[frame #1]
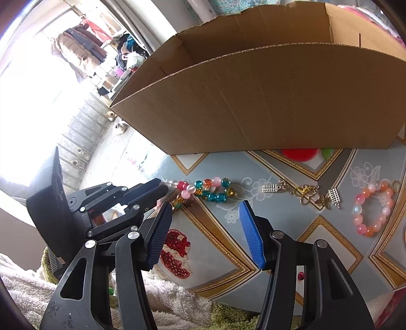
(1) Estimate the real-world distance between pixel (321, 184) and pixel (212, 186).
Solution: Around 115mm.
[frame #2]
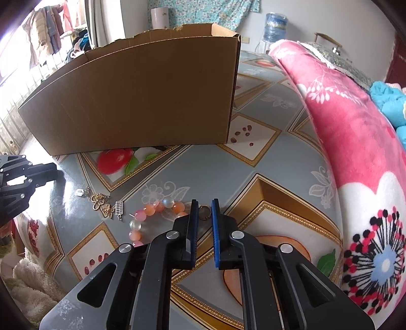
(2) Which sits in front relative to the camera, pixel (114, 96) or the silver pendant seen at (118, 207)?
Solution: Pixel (114, 96).
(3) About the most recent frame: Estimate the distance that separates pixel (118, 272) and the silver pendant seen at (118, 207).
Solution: Around 94mm, point to point.
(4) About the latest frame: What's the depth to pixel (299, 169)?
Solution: Its depth is about 139mm.
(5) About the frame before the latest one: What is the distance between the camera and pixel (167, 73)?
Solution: Maybe 232mm.
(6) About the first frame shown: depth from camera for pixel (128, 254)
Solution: Maybe 54mm.
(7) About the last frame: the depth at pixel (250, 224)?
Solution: Around 117mm.
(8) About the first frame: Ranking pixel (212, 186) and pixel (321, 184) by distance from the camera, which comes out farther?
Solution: Pixel (212, 186) is the more distant one.
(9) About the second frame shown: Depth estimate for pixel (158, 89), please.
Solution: It's about 108mm away.
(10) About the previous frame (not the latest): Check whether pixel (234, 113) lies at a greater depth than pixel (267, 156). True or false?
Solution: False.
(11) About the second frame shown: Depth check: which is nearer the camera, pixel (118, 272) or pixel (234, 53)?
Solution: It looks like pixel (118, 272) is nearer.
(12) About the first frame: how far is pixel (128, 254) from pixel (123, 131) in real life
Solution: Around 1759mm, point to point.
